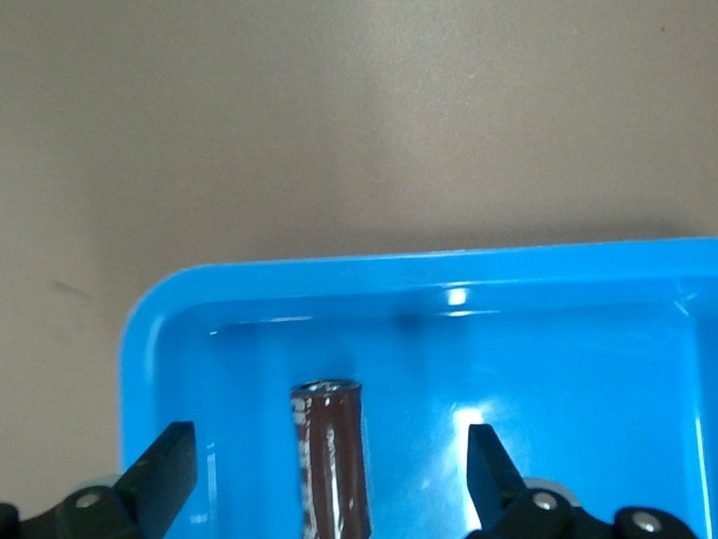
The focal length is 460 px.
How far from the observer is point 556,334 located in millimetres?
200

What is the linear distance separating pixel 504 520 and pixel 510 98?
6.97 inches

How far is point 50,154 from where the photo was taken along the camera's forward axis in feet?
0.70

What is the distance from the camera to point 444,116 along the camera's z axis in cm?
20.9

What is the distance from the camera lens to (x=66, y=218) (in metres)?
0.21

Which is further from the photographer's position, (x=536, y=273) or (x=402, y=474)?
(x=402, y=474)

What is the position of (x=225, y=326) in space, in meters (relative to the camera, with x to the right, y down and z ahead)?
(-0.059, 0.025, 0.204)

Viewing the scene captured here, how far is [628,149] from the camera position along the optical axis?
20.5cm

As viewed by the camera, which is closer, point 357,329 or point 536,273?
point 536,273

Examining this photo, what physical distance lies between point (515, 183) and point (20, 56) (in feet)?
0.79

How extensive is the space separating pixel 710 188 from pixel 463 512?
18.0 cm

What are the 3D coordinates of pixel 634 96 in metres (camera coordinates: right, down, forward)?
(0.125, -0.078, 0.207)

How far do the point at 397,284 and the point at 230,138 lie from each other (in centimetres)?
10.7

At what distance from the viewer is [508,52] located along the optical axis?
0.688ft

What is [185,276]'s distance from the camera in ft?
0.57

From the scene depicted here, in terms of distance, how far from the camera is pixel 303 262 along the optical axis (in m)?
0.17
